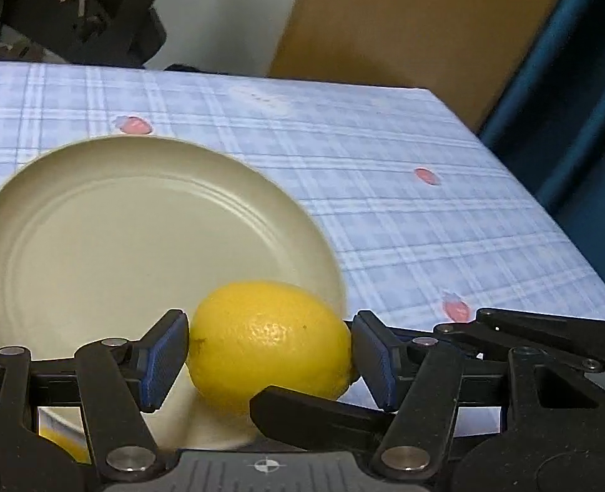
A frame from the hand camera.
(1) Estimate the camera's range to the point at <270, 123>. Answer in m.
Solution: Approximately 0.392 m
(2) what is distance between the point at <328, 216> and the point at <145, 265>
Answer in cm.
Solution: Approximately 14.5 cm
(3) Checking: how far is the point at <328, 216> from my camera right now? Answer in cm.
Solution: Approximately 33.6 cm
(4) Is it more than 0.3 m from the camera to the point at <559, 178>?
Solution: Yes
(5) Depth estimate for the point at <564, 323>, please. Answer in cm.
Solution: Approximately 17.9 cm
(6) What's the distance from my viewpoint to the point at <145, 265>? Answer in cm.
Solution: Approximately 24.0 cm
